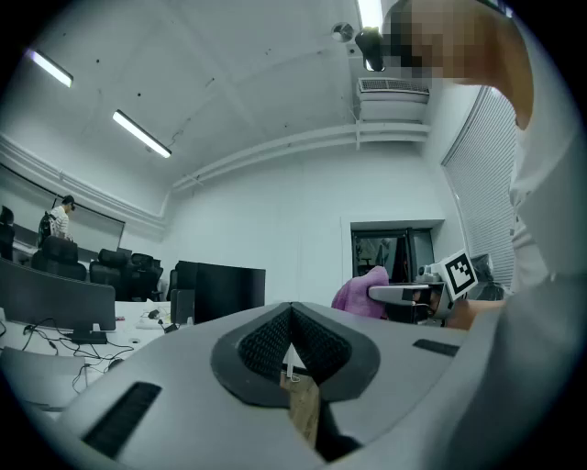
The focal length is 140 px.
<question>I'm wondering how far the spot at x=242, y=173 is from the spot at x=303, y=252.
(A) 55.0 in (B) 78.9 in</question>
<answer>B</answer>
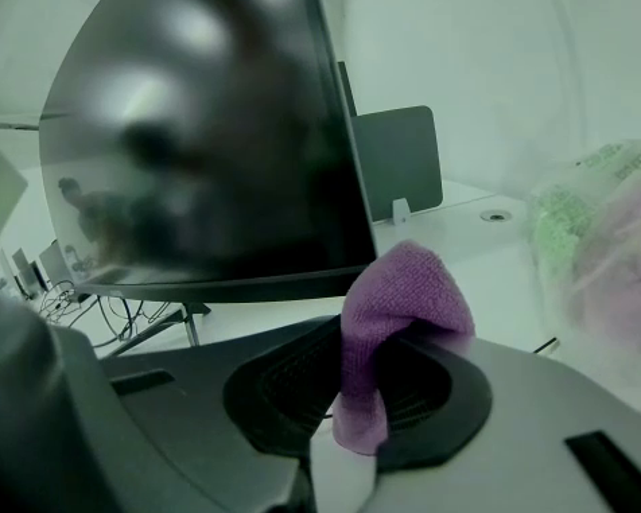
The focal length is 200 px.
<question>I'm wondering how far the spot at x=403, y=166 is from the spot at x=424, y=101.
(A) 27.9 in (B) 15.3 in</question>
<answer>A</answer>
